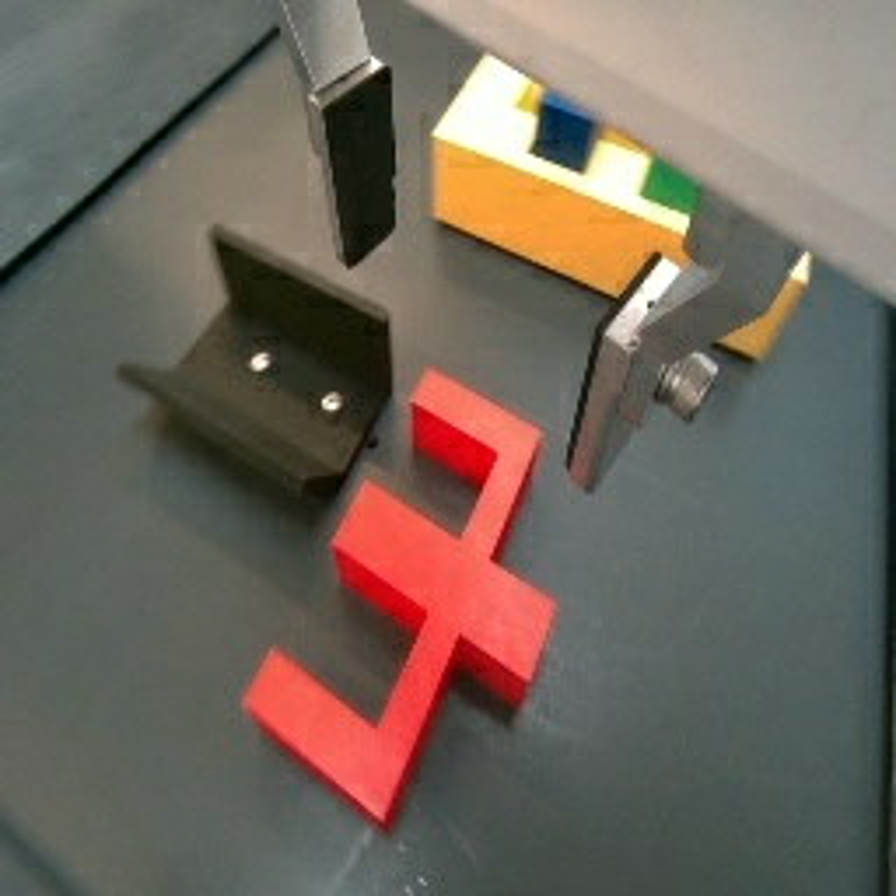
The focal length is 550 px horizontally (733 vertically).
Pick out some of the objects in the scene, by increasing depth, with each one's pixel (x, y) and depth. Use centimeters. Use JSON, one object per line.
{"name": "red plastic block", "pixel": [463, 610], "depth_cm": 23.9}
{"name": "green block", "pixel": [663, 183], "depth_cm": 32.1}
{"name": "black angled bracket", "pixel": [292, 379], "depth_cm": 32.4}
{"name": "blue block", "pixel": [565, 134], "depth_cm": 33.1}
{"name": "yellow wooden box", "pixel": [593, 225], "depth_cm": 34.2}

